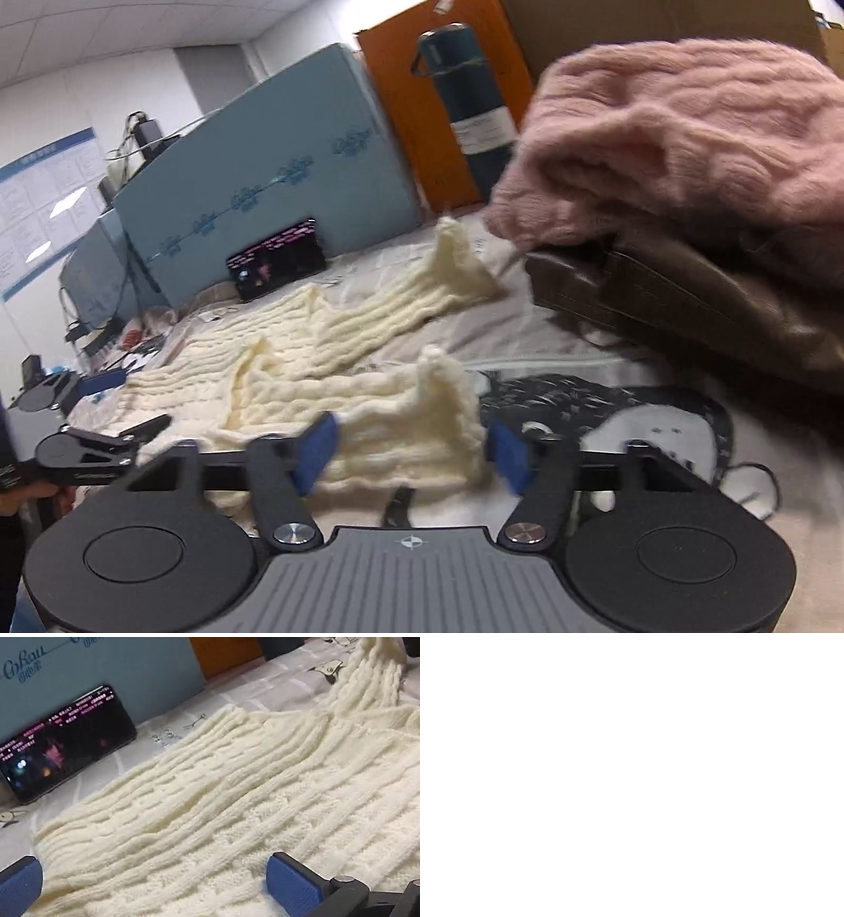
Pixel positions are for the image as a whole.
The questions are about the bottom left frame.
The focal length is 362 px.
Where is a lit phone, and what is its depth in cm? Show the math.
Location: (66, 743)
Opposite edges: (5, 779), (123, 707)
Span in pixels = sqrt((123 - 5)**2 + (779 - 707)**2) = 138 px
True span ~ 16.4 cm
Distance = focal length * true span / span in pixels = 362 * 16.4 / 138 = 43.0 cm
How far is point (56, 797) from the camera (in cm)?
35.2
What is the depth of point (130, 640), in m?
0.44
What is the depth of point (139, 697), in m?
0.46
